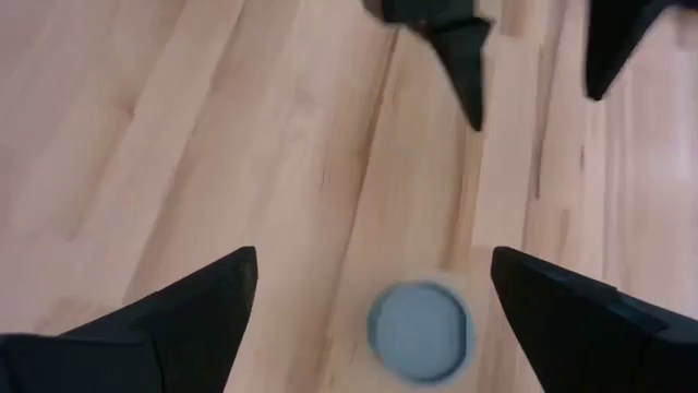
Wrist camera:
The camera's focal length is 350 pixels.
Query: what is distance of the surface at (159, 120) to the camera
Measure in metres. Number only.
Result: 0.274
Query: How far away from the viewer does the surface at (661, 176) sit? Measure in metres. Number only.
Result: 0.317
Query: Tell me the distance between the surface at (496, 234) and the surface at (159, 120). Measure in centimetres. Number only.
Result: 27.9
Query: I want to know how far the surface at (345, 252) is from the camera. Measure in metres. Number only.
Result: 0.265
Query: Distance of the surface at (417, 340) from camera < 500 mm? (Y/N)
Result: Y
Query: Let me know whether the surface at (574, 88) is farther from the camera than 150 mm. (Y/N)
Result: Y
